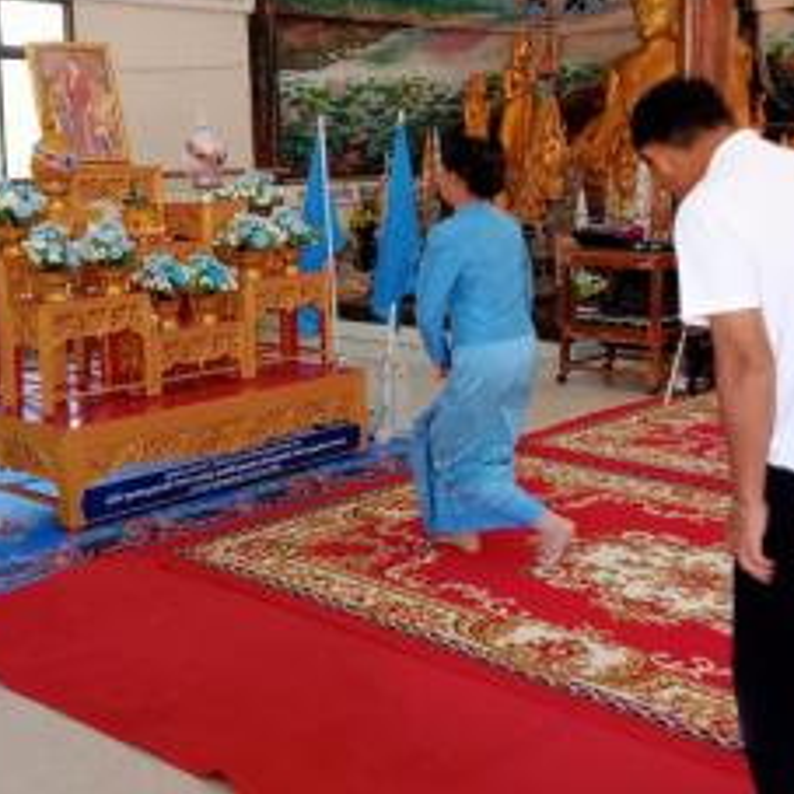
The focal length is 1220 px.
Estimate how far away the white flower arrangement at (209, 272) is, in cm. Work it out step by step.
Edge pixels: (187, 272), (236, 272)
Actual span ≈ 21.0 cm
Span in the image = 236 - 187 = 49 px
Depth = focal length · actual span / span in the image = 1220 · 21.0 / 49 = 522.9 cm
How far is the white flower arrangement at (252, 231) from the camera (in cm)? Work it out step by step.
Edge pixels: (221, 237), (284, 237)
Actual span ≈ 28.1 cm
Span in the image = 284 - 221 = 63 px
Depth = focal length · actual span / span in the image = 1220 · 28.1 / 63 = 544.2 cm
